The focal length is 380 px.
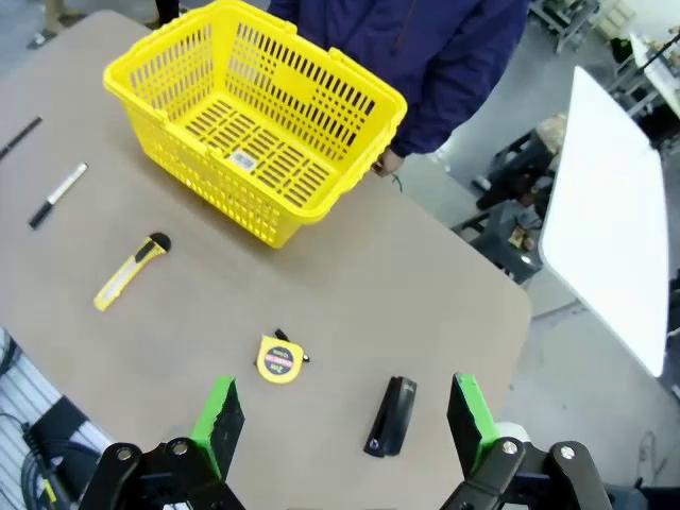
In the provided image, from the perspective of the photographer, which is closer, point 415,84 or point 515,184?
point 415,84

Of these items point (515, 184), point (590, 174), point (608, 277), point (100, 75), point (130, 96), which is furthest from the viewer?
point (515, 184)

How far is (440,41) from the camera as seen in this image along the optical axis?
0.612m

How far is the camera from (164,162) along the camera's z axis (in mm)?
520

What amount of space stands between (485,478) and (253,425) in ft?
1.497

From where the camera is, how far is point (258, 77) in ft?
1.900

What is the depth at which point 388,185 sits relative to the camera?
0.680 m

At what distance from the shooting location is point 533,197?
5.683 feet

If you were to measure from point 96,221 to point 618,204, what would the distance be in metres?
1.332

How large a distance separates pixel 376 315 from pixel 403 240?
0.142 m

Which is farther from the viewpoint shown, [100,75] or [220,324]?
[100,75]

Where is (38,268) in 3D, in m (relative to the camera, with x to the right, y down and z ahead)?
(-0.446, 0.006, 0.448)

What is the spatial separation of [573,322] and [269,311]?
2.070 meters

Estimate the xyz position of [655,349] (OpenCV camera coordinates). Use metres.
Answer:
(0.898, 0.242, 0.820)

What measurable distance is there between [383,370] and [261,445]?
8.16 inches

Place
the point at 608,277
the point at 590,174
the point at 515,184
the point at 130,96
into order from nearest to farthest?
the point at 130,96 → the point at 608,277 → the point at 590,174 → the point at 515,184

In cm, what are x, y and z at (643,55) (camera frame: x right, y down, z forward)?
(288.2, -198.0, 243.9)

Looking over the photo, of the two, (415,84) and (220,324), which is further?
(415,84)

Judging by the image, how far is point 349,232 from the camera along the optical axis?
0.622 meters

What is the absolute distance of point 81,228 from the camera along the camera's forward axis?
490 mm

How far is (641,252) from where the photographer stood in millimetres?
940

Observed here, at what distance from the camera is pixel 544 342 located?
183.9cm

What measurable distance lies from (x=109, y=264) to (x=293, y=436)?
1.166 ft
